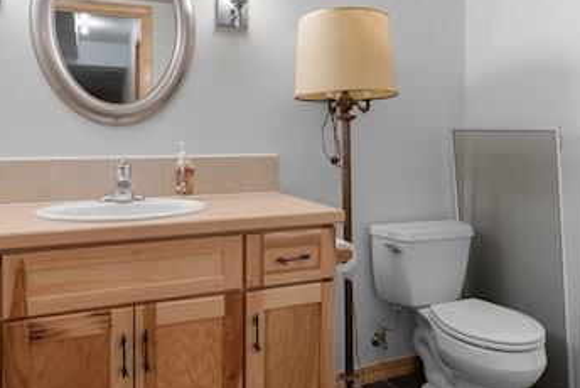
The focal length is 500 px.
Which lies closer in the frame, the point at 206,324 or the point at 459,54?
the point at 206,324

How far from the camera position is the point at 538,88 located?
227cm

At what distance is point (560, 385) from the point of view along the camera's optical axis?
224 cm

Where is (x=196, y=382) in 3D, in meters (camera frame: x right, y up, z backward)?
(-0.28, -0.56, -1.59)

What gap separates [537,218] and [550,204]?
4.0 inches

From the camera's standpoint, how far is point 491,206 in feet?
8.08

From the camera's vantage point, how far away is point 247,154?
7.26 feet

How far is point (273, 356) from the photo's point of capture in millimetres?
1693

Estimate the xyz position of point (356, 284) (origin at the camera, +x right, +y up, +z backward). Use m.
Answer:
(0.33, -0.43, -2.51)

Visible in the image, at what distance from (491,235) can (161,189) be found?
5.25ft

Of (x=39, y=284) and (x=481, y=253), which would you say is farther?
(x=481, y=253)

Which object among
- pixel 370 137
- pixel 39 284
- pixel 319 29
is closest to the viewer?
pixel 39 284

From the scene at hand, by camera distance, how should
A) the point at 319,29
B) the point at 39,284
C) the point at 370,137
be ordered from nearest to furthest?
the point at 39,284, the point at 319,29, the point at 370,137

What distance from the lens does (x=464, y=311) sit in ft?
7.26

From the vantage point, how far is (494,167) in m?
2.42

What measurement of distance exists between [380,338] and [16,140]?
6.13 ft

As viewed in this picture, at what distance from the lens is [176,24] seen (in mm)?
2019

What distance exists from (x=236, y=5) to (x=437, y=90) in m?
1.18

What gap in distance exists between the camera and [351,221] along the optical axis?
222 centimetres

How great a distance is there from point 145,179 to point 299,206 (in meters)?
0.65

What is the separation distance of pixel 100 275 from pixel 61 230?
0.56 feet

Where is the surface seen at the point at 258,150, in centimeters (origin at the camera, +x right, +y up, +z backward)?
(-14, 20, -224)

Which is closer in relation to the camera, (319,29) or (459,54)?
(319,29)
